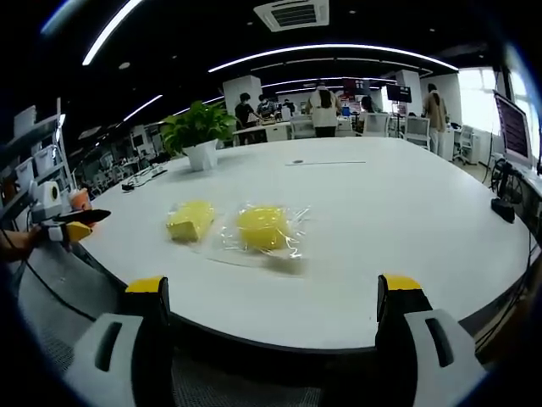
From the viewpoint of this photo, the squarer block at 190,220 is 30 centimeters away.
Relative to the camera, the rounder block at 262,227 sits at a depth of 25 centimeters.
The camera is separated from point 175,204 by 48 centimeters.
Looking through the camera, the potted green plant at 200,134 is about 71 centimeters away.
Of the two, point 160,144 and point 304,251, the one nearest the camera is point 304,251.
The vector from the squarer block at 190,220 to the potted green plant at 200,134 has a length of 55 centimeters.
When point 351,94 and point 195,310 are compared by distance to the camera, the closer is point 195,310.
The image puts point 305,123 at a depth of 304 centimeters.
